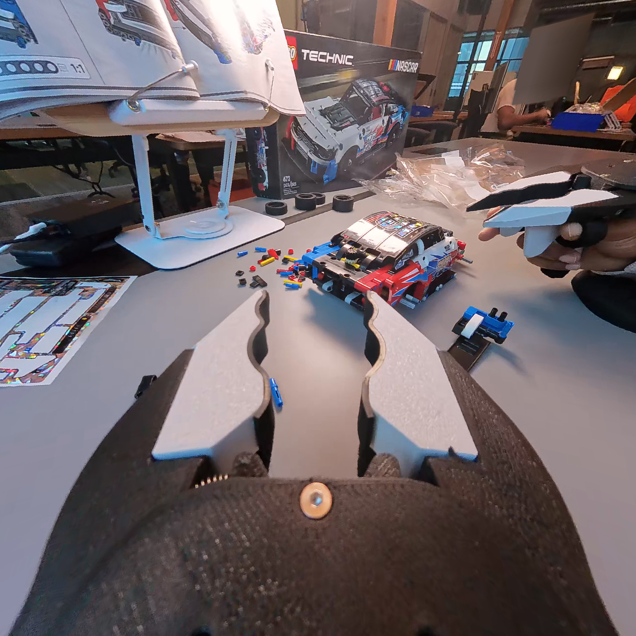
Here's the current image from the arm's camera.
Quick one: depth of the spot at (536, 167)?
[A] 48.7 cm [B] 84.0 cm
B
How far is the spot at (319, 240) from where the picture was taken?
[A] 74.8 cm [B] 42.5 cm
B
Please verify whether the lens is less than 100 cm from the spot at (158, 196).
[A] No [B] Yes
A
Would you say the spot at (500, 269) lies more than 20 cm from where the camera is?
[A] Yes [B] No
A
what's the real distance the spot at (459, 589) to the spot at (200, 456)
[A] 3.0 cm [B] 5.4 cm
B
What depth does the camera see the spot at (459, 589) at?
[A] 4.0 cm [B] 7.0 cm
A
